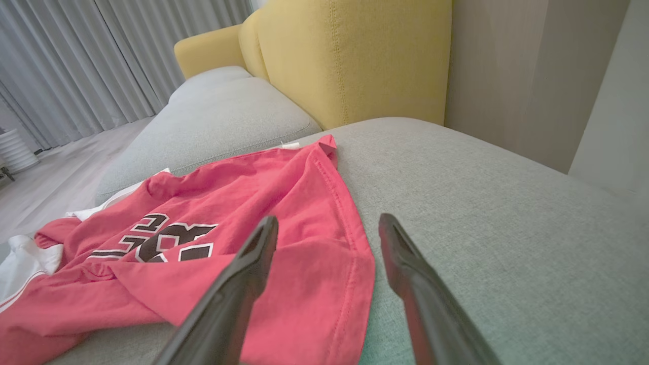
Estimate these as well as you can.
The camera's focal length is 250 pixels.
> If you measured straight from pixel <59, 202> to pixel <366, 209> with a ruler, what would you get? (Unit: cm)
200.3 cm
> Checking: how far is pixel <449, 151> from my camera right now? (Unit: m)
0.310 m
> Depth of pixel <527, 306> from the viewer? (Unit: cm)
15.1 cm
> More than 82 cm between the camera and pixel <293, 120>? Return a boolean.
False
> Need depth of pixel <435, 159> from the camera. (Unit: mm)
295 mm
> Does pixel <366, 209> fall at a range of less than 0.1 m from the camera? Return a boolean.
False
